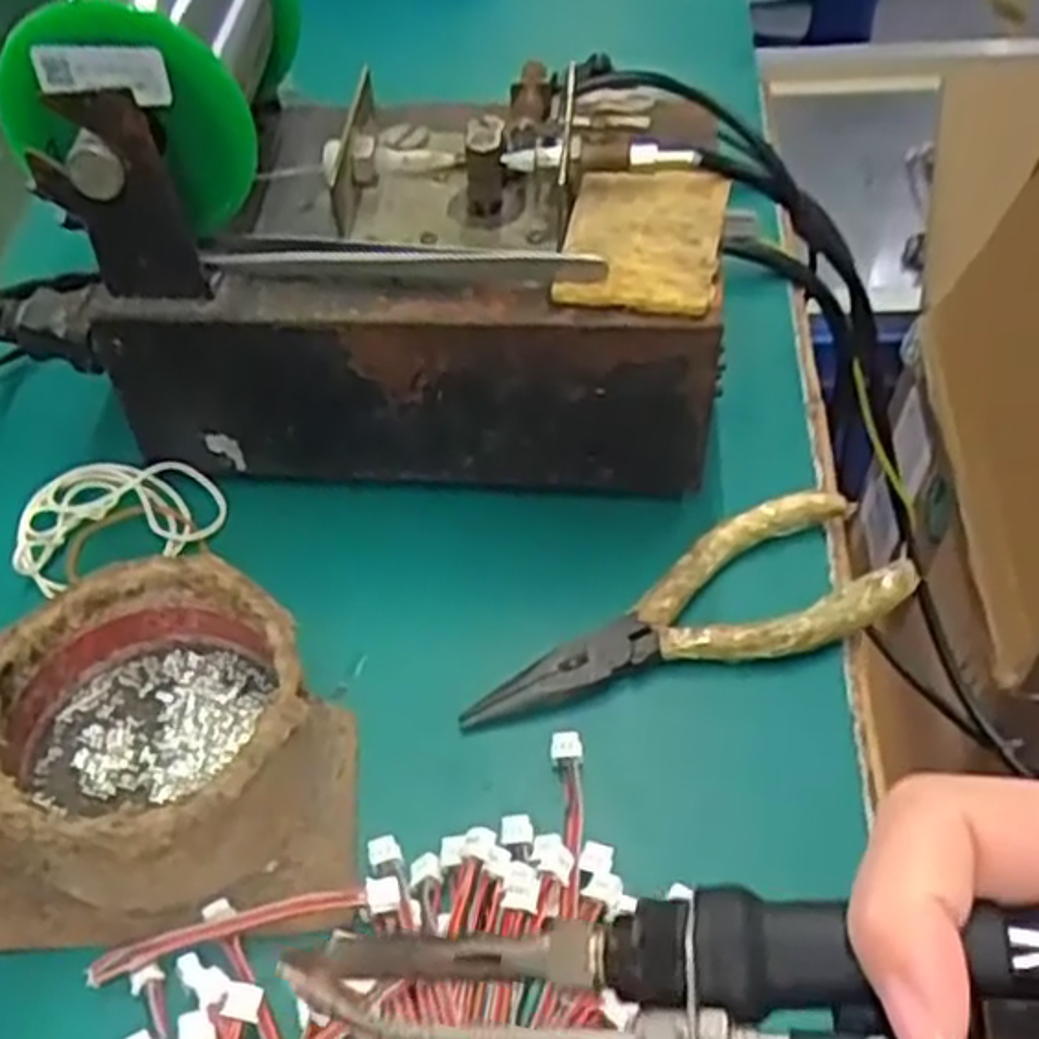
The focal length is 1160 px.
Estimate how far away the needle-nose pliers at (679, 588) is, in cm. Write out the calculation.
Edge pixels: (459, 718), (915, 567)
Real span parallel to the image plane ≈ 13.7 cm
Apparent span = √((915 - 459)² + (718 - 567)²) = 480 px
Distance = focal length × real span / apparent span = 1160 × 13.7 / 480 = 33.1 cm
